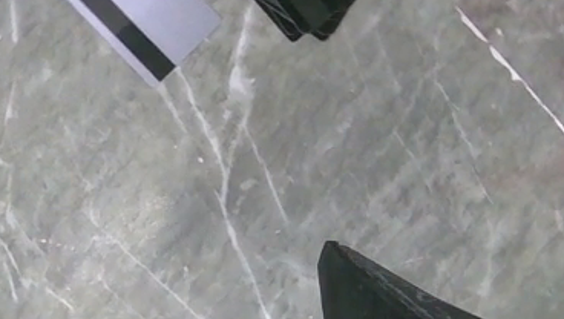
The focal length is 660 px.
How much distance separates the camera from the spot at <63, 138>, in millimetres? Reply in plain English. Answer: From the viewpoint of this photo, the spot at <63, 138> is 363mm away.
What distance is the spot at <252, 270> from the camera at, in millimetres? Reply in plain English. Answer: Along the camera's viewing axis, the spot at <252, 270> is 370mm out.
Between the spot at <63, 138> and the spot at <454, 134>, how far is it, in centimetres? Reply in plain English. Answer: The spot at <454, 134> and the spot at <63, 138> are 21cm apart.
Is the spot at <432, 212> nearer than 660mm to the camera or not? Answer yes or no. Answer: Yes
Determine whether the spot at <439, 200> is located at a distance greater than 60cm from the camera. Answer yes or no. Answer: No
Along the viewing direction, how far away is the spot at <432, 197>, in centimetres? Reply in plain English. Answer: The range from the camera to the spot at <432, 197> is 38cm.
